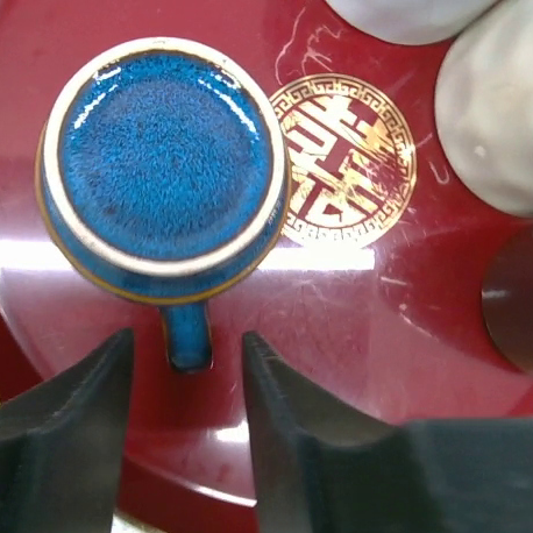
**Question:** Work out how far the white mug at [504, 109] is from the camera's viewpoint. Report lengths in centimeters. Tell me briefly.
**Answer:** Maybe 15.1 centimetres.

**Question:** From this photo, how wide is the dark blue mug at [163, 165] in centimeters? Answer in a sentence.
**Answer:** It measures about 5.6 centimetres.

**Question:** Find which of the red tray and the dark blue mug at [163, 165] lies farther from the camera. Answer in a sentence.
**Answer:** The more distant is the red tray.

